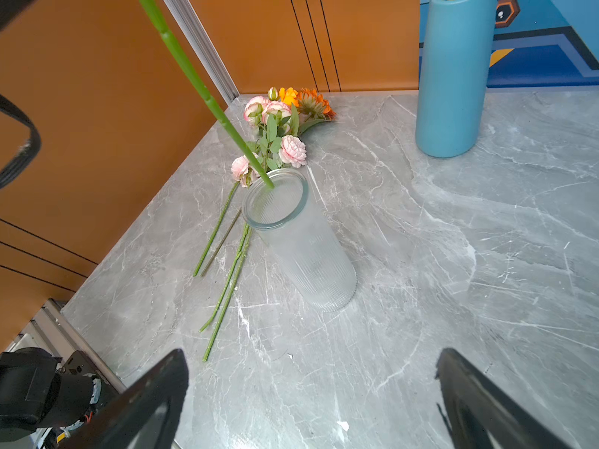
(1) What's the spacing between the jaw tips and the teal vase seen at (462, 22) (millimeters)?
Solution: 374 millimeters.
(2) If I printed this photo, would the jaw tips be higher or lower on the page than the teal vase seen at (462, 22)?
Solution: Lower.
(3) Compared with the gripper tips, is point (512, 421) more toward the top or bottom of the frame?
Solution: Bottom.
